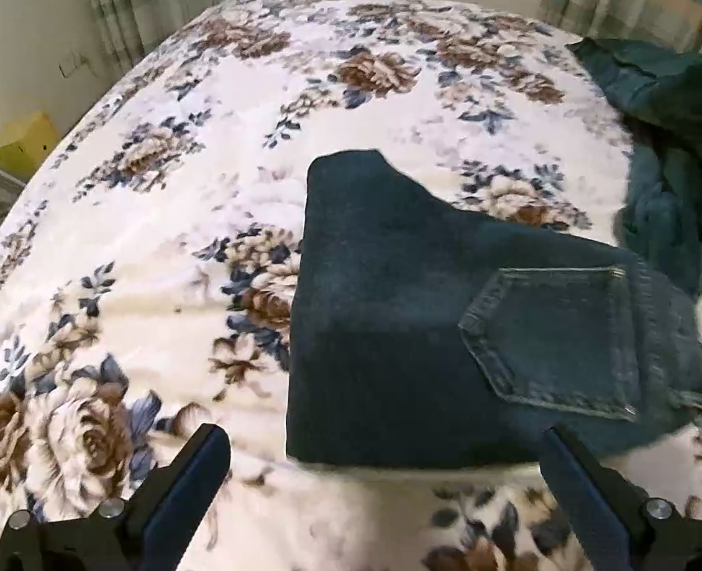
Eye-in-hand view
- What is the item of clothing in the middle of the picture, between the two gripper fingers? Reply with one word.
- Jeans
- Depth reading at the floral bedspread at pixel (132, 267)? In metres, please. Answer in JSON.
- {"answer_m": 0.438}
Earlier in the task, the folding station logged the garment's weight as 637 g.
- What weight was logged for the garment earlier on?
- The garment's weight was logged as 637 g.
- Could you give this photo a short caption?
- Folded jeans on a floral bed
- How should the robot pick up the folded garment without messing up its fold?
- Grip all the folded layers together and lift slowly, keeping it supported so it doesn't unfold.
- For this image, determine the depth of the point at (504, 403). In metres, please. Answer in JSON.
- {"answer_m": 0.220}
